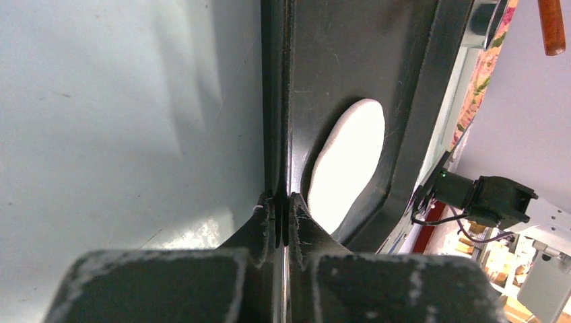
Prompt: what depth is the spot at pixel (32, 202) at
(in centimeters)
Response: It's 7 cm away.

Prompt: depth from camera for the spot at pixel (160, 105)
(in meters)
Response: I'd estimate 0.09 m.

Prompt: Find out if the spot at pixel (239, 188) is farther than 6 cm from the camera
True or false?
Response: true

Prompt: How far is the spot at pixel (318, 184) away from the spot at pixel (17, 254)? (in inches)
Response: 6 in or so.

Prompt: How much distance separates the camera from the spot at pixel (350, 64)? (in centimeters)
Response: Estimated at 17 cm.

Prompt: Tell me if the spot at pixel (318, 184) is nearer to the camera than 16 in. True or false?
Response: true

